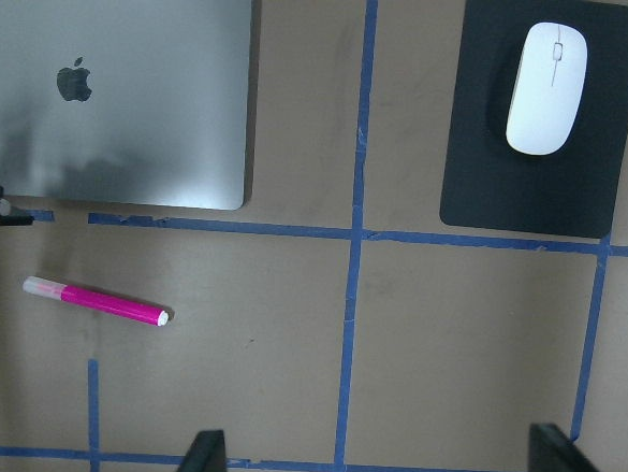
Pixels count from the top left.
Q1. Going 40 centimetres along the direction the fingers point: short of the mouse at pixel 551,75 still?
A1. no

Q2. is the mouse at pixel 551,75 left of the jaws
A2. no

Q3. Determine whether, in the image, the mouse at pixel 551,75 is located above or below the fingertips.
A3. above

